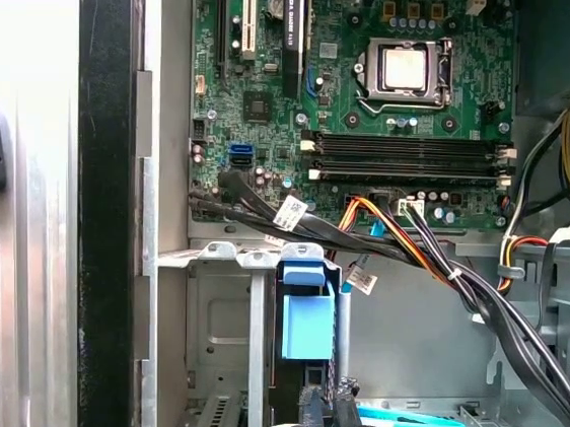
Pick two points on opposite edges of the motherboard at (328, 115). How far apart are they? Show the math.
Physical size ≈ 24.4 cm
Edge pixels: (192, 115), (511, 115)
Size in the image = 511 − 192 = 319 px
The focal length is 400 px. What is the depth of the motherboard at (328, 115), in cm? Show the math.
Distance from the camera = focal length × physical size ÷ size in the image = 400 × 24.4 ÷ 319 = 30.6 cm
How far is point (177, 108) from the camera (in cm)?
26.4
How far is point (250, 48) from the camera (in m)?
0.28
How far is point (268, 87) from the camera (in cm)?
29.7
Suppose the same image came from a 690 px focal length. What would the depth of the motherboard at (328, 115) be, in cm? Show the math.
Distance from the camera = focal length × physical size ÷ size in the image = 690 × 24.4 ÷ 319 = 52.8 cm
